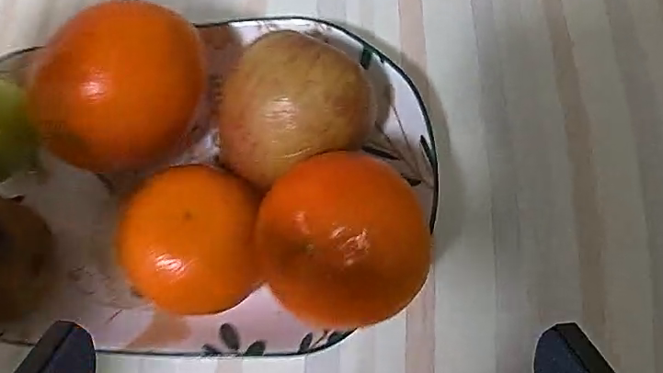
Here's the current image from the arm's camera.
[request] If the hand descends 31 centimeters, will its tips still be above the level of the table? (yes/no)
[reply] no
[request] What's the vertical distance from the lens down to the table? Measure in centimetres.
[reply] It's 25.8 centimeters up.
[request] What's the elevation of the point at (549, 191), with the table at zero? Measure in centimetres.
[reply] It's 0.0 centimeters up.
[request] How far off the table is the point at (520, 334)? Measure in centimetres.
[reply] It's 0.0 centimeters up.
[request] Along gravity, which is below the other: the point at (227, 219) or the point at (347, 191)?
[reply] The point at (227, 219) is lower.
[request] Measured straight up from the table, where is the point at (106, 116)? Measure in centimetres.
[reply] It's 6.8 centimeters up.
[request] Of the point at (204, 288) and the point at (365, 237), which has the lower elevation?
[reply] It's the point at (204, 288).
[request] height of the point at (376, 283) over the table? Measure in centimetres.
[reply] Its height is 7.0 centimeters.
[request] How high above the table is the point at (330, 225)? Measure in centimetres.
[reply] It's 7.6 centimeters up.
